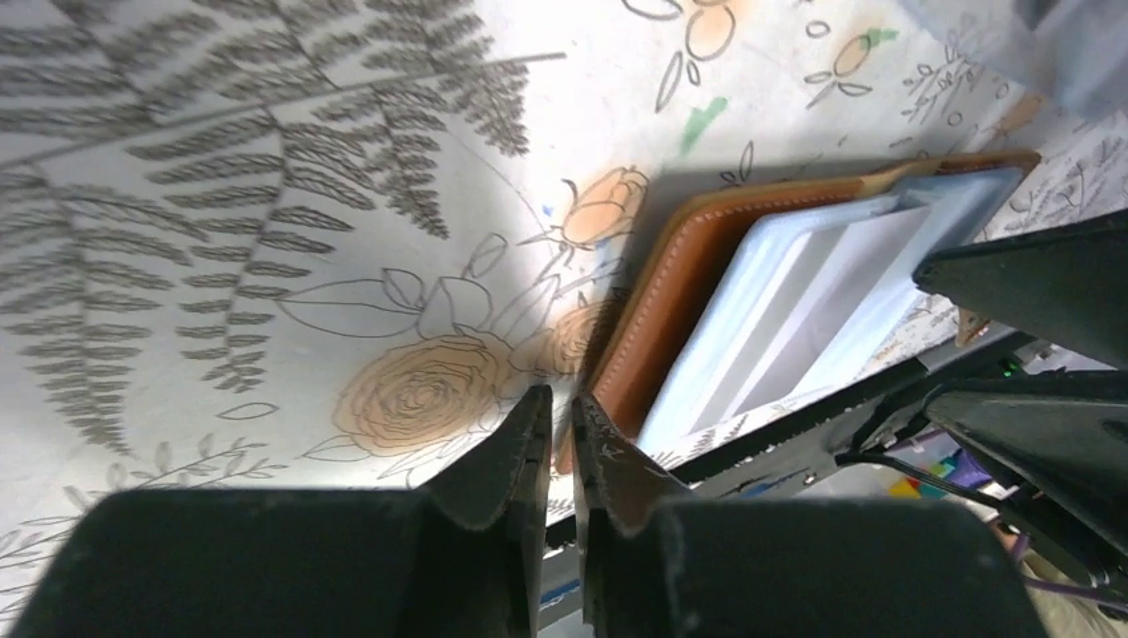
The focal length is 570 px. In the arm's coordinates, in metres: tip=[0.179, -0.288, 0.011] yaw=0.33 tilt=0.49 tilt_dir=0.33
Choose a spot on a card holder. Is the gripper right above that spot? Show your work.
Card holder: pixel (695, 249)
Going straight down, the gripper lands at: (553, 388)
Gap right in the picture ≈ 0.030 m
Gap up in the picture ≈ 0.044 m
Picture right, in the arm's axes = (cos(yaw), sin(yaw)) = (cos(0.33), sin(0.33)) = (0.946, 0.324)
Picture up, in the arm's axes = (-sin(yaw), cos(yaw)) = (-0.324, 0.946)
Move = gap right × picture right + gap up × picture up = 0.030 × (0.946, 0.324) + 0.044 × (-0.324, 0.946) = (0.014, 0.051) m
New position = tip + move = (0.179, -0.288) + (0.014, 0.051) = (0.193, -0.237) m
Length of the move = √(0.014² + 0.051²) = 0.053 m
Lined up (within 0.02 m)? 0.053 ≥ 0.02, so no
